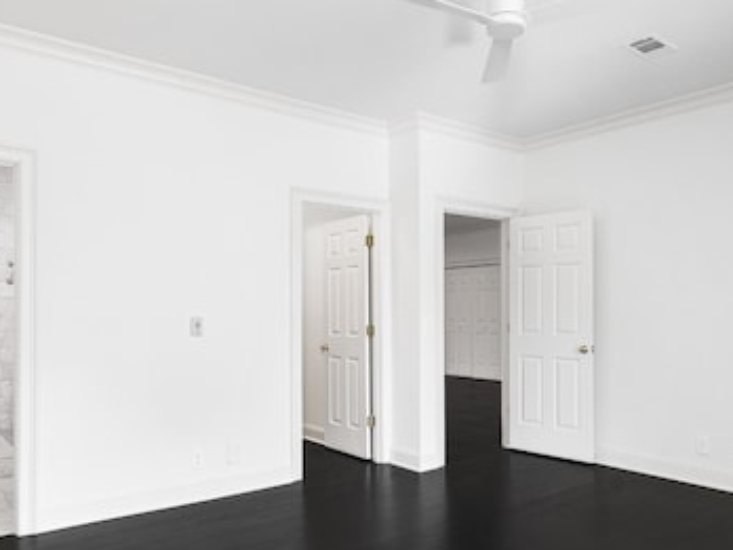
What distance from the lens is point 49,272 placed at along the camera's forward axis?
388 centimetres

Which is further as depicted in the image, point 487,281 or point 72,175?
point 487,281

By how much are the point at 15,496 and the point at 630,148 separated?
472 cm

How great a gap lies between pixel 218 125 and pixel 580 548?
135 inches

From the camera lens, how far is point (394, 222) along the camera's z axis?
5.35 metres

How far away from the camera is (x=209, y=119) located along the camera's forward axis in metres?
4.53

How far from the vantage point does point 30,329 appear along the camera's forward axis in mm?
3782

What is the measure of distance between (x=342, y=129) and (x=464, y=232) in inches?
252

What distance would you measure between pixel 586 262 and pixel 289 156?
2405mm

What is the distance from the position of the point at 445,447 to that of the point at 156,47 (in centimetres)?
372

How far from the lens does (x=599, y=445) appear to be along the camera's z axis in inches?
199

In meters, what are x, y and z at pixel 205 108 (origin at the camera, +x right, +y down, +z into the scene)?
(-1.03, -1.07, 4.52)

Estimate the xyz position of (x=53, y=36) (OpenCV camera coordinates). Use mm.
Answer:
(-1689, -1285, 3903)

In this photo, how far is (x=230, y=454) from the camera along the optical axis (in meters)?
4.47

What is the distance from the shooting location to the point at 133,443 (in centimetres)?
409

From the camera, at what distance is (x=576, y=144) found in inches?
213

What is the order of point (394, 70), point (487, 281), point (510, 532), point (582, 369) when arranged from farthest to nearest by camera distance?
point (487, 281) → point (582, 369) → point (394, 70) → point (510, 532)

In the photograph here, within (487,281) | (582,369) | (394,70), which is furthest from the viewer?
(487,281)

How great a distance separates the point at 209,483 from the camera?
14.3 ft

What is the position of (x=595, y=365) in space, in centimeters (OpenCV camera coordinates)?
(184, 73, 511)

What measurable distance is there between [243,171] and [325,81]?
83 cm

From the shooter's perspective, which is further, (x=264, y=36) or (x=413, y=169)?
(x=413, y=169)
